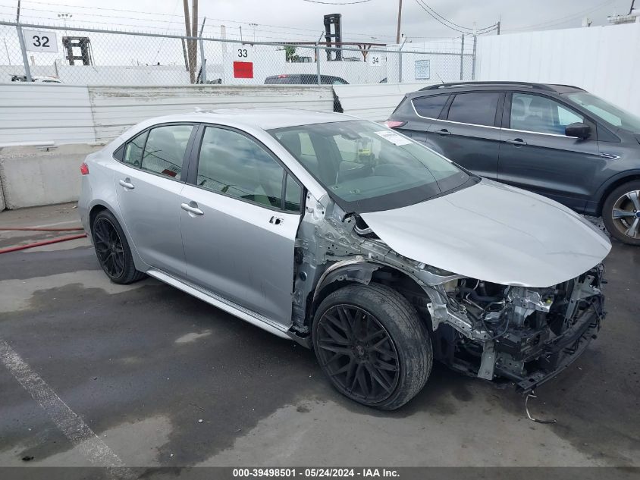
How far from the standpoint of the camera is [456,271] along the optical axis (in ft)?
8.98

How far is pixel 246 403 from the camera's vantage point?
3.29 m

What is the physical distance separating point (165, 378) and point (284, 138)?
1820 mm

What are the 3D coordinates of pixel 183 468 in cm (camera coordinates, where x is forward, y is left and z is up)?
(274, 70, -116)

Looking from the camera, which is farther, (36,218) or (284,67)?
(284,67)

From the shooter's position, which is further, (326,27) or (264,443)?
(326,27)

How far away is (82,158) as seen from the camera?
29.1 feet

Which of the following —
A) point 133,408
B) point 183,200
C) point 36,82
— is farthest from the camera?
point 36,82

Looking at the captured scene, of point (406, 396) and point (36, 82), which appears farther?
point (36, 82)

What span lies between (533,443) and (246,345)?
2062 mm

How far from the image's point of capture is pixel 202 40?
1072 centimetres

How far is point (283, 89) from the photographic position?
41.3 ft

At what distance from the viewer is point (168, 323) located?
4425 mm

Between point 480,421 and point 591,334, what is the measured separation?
91cm

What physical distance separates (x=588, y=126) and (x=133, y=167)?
4.94 metres

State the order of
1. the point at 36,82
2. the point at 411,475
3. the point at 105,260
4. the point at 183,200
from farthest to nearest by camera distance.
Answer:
1. the point at 36,82
2. the point at 105,260
3. the point at 183,200
4. the point at 411,475

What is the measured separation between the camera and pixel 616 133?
606 centimetres

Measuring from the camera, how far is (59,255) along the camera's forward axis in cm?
624

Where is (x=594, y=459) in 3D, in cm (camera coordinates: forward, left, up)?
(276, -141, -112)

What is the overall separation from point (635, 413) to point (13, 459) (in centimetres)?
346

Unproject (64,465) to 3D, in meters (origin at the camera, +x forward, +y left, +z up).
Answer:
(2.76, 1.31, -1.16)

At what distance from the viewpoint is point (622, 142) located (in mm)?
5987

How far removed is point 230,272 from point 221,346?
616 mm
